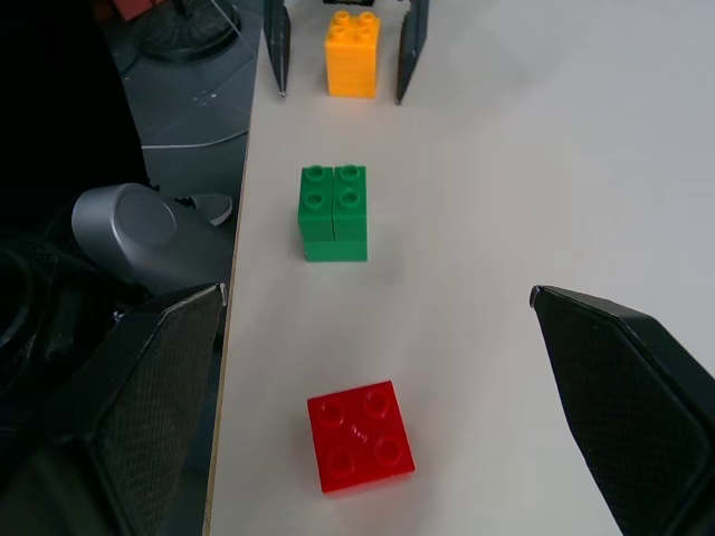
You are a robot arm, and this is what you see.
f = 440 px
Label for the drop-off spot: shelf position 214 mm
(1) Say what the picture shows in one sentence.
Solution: The picture shows a few colourful toy blocks on a white table, seen between the dark fingers of a gripper.
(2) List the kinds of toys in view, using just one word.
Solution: Blocks
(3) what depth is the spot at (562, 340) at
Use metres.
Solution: 0.089
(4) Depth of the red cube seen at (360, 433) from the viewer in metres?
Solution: 0.146
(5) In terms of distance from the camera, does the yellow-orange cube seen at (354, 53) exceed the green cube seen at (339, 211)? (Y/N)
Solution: Y
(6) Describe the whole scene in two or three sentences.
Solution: Red, green and yellow-orange toy blocks sit spaced apart on a white tabletop, with dark gripper fingers reaching in from the sides. Another pair of dark fingers is at the top, on either side of the yellow-orange block. Beyond the table's left edge are a grey floor, a cable and some dark and silver objects.
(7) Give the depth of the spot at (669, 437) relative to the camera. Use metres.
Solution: 0.060
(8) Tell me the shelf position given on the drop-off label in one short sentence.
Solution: The shelf position is 214 mm.
